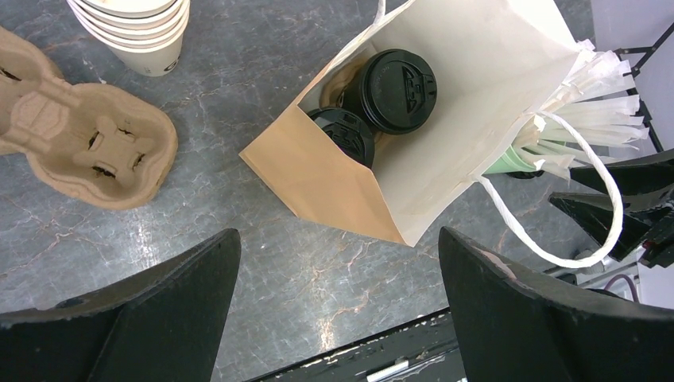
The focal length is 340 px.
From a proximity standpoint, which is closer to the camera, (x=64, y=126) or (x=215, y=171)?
(x=64, y=126)

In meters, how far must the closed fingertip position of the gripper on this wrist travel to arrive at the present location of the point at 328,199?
0.123

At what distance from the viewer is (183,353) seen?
0.094 metres

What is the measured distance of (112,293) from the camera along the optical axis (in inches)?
3.17

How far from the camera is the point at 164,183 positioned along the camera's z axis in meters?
0.395

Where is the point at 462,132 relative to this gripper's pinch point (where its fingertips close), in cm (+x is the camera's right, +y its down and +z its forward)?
(10.8, -7.1, 15.4)

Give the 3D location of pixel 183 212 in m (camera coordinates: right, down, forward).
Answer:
(-0.187, 0.024, 0.402)

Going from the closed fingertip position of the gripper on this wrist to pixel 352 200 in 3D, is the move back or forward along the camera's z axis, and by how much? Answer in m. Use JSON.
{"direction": "forward", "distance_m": 0.081}

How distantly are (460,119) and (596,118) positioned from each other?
0.603 ft

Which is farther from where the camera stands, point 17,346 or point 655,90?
point 655,90

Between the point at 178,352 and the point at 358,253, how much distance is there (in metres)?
0.404

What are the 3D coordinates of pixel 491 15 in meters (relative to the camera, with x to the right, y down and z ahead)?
(0.125, -0.148, 0.286)

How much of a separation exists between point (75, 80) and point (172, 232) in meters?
0.191

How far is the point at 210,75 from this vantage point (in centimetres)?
41.5

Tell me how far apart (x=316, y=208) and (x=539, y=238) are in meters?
0.498

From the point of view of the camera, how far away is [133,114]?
0.320 metres

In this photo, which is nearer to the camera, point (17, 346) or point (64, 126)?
point (17, 346)

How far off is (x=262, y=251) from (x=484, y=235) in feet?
1.208

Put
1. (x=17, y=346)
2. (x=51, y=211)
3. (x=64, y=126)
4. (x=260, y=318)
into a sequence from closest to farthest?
(x=17, y=346) → (x=64, y=126) → (x=51, y=211) → (x=260, y=318)

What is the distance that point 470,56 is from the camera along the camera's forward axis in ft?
1.076

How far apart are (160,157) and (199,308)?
26.9 cm

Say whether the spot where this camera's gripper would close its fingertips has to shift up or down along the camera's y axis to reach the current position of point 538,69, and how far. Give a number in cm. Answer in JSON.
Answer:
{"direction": "up", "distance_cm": 12.1}

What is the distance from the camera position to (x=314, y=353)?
46.1cm

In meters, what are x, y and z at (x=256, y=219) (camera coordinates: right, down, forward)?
(-0.109, 0.034, 0.434)

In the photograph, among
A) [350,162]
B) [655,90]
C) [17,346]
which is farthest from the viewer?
[655,90]

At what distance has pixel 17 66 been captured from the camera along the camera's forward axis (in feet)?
1.007

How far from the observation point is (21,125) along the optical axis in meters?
0.287
